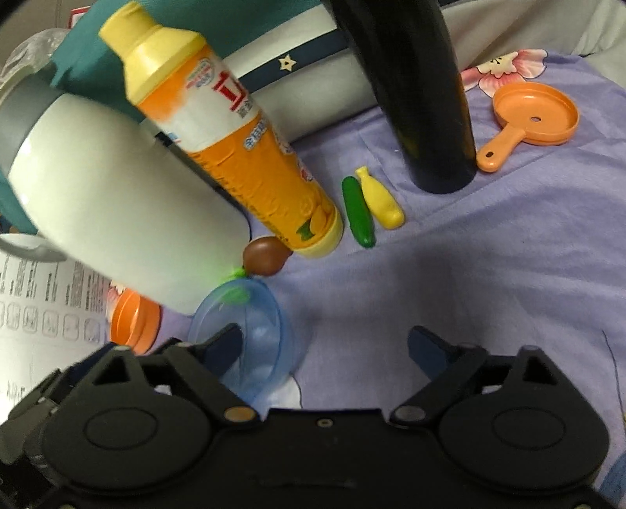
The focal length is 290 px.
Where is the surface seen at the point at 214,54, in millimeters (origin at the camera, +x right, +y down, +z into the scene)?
(-61, -115, 125)

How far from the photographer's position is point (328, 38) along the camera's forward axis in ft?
0.650

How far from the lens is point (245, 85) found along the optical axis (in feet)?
0.796

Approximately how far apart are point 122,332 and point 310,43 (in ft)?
1.424

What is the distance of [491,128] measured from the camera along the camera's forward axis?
22.9 centimetres

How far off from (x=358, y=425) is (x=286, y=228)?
0.591 feet

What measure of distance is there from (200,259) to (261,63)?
0.195 meters

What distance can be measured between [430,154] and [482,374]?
175 mm

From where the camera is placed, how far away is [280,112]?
0.270 metres

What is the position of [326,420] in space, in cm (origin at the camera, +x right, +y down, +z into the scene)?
(0.1, 3.5, 5.6)

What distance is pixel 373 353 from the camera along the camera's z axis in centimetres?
20.2

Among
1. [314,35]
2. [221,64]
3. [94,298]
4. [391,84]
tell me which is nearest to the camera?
[221,64]

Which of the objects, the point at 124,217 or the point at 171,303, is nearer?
the point at 124,217

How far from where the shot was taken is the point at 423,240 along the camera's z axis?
22.0 cm

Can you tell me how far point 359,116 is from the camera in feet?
0.997

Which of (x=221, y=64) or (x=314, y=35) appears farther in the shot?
(x=314, y=35)

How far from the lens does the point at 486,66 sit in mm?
238
